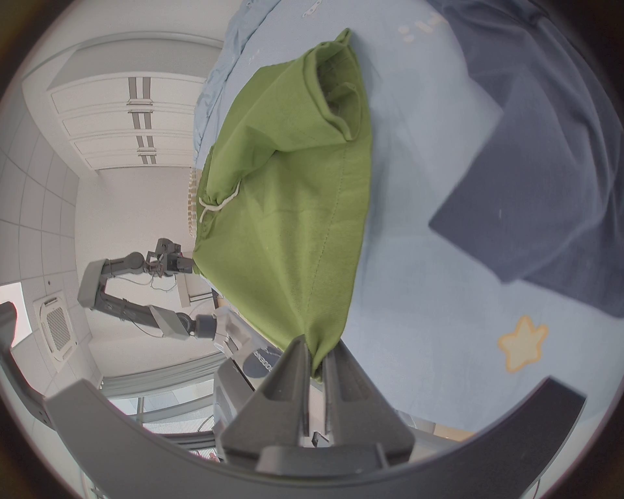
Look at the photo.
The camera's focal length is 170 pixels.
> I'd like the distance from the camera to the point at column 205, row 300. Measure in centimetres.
306.4 centimetres
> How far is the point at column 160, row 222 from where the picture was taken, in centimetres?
209.7 centimetres
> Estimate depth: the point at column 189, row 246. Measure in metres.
2.693 metres
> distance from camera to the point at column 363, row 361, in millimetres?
138 millimetres
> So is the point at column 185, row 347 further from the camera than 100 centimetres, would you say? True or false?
true
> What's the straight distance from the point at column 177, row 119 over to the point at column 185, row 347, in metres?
3.573 metres
